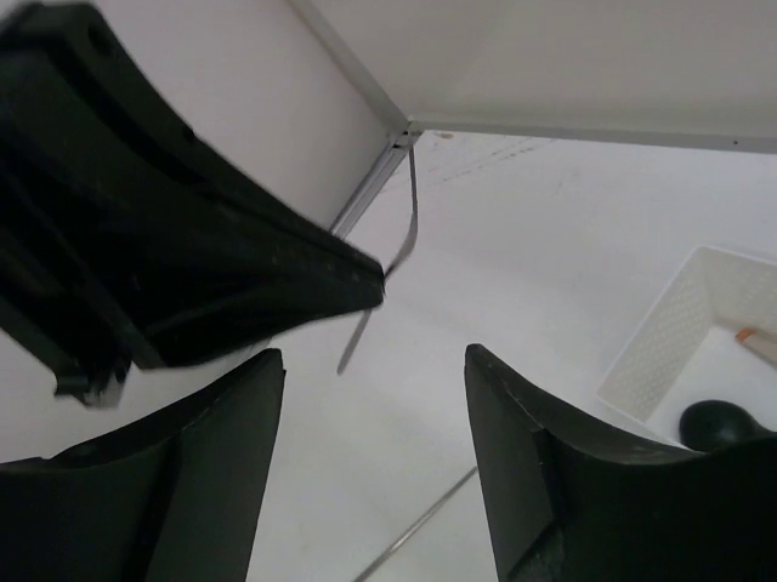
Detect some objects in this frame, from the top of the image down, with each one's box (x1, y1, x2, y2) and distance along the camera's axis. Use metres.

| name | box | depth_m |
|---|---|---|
| white plastic bin | [597, 247, 777, 444] | 0.346 |
| black spoon | [680, 400, 773, 452] | 0.310 |

